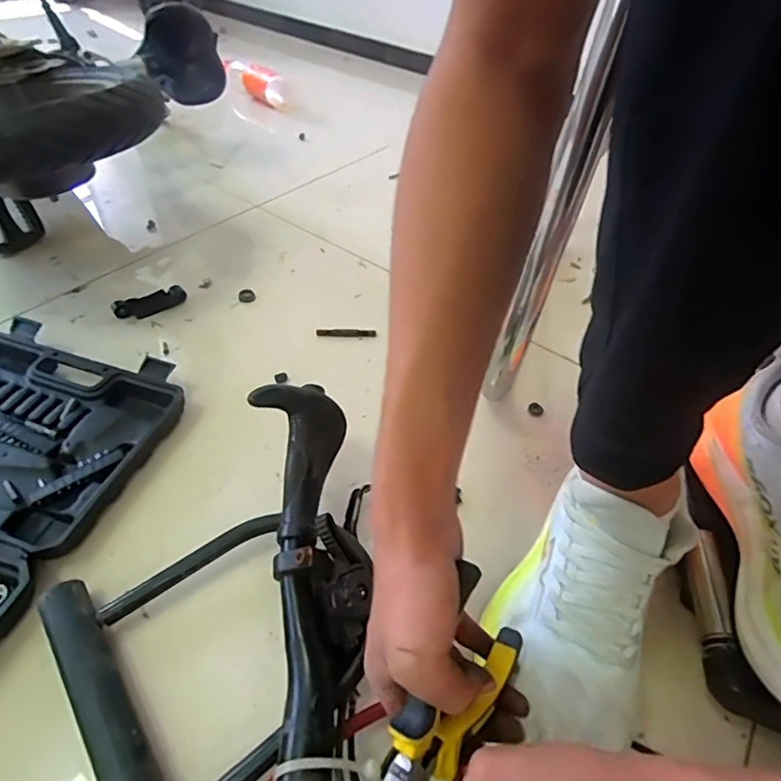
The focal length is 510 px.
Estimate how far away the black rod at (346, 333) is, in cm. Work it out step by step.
Endpoints: (315, 332), (377, 333)
Real size: about 7.5 cm
Size in pixels = sqrt((377 - 315)^2 + (333 - 332)^2) = 62 px
Distance = focal length * real size / size in pixels = 510 * 7.5 / 62 = 61.7 cm
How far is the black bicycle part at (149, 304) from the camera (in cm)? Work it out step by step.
Endpoints: (114, 314), (187, 294)
Real size: about 9.3 cm
Size in pixels = sqrt((187 - 114)^2 + (314 - 294)^2) = 76 px
Distance = focal length * real size / size in pixels = 510 * 9.3 / 76 = 62.4 cm
